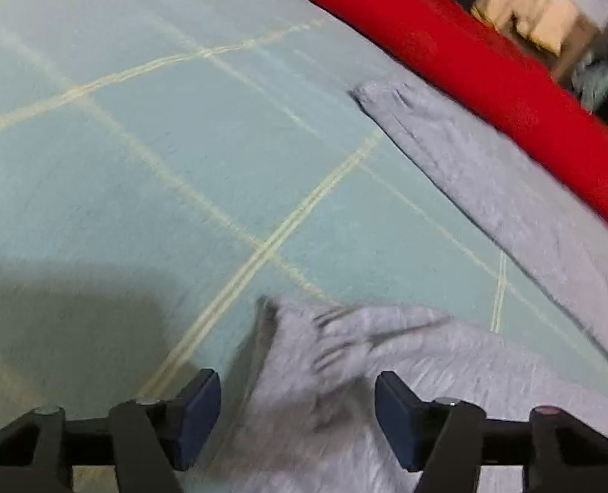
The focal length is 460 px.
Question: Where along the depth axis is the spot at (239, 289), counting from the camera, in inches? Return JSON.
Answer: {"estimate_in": 7.9}

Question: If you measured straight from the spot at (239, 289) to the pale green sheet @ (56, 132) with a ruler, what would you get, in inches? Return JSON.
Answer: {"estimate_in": 5.0}

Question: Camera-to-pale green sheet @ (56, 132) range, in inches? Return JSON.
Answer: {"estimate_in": 8.2}

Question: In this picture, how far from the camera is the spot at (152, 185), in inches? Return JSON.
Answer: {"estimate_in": 8.5}

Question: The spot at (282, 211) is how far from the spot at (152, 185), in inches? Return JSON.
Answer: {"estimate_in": 2.9}

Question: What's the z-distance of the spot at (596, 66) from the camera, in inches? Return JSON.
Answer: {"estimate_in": 67.2}

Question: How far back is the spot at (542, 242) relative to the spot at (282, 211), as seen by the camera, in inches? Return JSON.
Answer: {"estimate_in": 8.0}

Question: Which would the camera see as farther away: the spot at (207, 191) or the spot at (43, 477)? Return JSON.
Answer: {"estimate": "spot at (207, 191)"}

